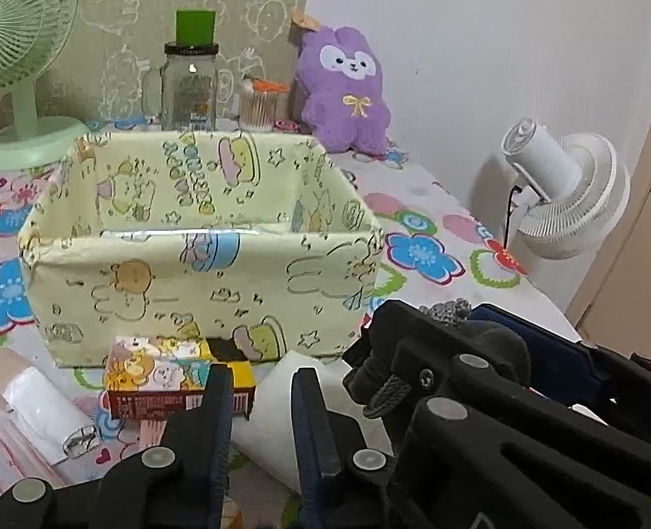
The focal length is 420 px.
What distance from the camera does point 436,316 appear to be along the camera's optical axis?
0.425 feet

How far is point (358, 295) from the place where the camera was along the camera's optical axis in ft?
0.821

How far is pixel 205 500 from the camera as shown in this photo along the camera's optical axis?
2.69 inches

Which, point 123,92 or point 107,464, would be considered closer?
point 107,464

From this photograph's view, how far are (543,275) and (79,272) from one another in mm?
1306

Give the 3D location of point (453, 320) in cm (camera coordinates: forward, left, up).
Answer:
(13.0, -4.1, -1.7)

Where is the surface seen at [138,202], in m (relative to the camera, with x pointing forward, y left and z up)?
(0.320, 0.152, 0.052)

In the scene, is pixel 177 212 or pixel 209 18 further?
pixel 209 18

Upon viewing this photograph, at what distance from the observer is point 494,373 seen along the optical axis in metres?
0.081

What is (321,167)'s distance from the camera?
310 millimetres

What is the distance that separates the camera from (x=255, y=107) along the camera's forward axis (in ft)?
1.961

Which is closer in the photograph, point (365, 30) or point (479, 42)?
point (365, 30)

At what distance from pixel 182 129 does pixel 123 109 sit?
18.3 cm

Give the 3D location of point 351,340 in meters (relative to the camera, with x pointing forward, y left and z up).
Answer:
(0.272, -0.018, -0.050)

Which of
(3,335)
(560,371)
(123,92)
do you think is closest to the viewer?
(560,371)

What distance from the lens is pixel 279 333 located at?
0.249 meters

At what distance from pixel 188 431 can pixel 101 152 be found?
279 millimetres

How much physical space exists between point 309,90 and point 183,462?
60.1 cm

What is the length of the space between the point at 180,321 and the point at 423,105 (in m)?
0.702

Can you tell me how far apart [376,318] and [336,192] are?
0.163m

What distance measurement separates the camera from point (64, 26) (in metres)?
0.350

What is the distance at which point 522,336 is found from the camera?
0.424 ft

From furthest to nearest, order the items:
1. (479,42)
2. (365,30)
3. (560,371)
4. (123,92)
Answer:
(479,42)
(365,30)
(123,92)
(560,371)
